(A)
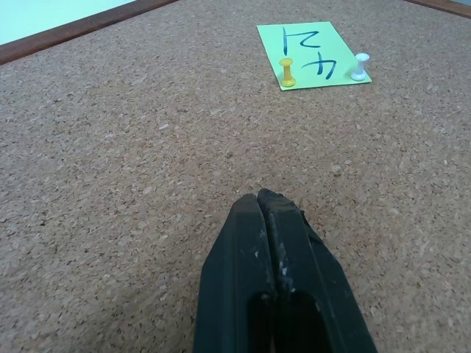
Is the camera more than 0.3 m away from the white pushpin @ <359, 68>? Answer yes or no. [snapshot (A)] No
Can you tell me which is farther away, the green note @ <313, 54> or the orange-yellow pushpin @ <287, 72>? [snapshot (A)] The green note
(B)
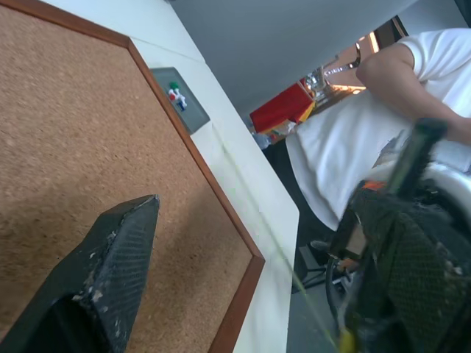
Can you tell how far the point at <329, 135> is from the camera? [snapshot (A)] 0.132 m
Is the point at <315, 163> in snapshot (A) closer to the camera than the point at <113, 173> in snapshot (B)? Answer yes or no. Yes
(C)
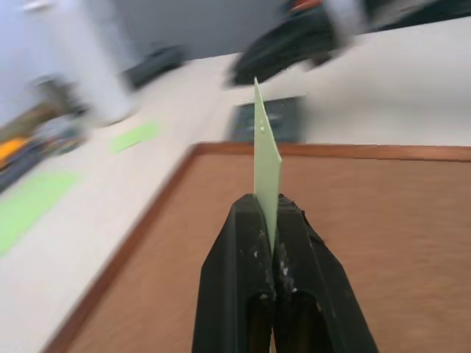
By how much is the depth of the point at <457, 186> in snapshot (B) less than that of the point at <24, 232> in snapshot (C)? 0.202 m
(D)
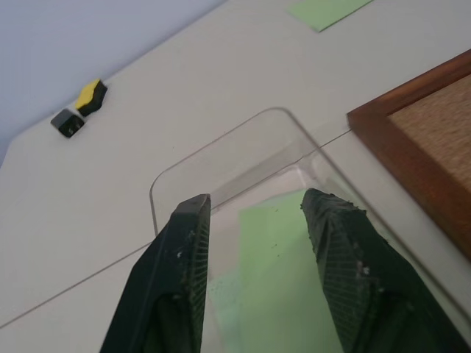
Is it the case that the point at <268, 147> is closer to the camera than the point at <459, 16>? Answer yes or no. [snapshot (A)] Yes
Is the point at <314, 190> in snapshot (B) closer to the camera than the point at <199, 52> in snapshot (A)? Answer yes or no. No
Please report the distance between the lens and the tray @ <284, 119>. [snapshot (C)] 0.353 m
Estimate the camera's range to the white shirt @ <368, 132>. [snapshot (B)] 0.681 m
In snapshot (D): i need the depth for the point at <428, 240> 0.150 m
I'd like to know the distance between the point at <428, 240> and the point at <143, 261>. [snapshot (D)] 0.148 m
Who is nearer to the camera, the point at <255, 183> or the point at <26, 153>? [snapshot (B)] The point at <26, 153>
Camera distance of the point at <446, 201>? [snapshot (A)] 0.110 m
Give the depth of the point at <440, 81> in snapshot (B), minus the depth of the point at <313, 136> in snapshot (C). 0.327 m
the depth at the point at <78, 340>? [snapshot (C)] 0.197 m
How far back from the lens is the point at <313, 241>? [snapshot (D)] 0.097 m
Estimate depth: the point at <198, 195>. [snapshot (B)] 0.276 m
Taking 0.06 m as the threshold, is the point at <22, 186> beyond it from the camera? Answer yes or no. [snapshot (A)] Yes
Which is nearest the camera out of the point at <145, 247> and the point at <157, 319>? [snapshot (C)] The point at <157, 319>
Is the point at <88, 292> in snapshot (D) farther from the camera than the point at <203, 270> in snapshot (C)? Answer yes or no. Yes
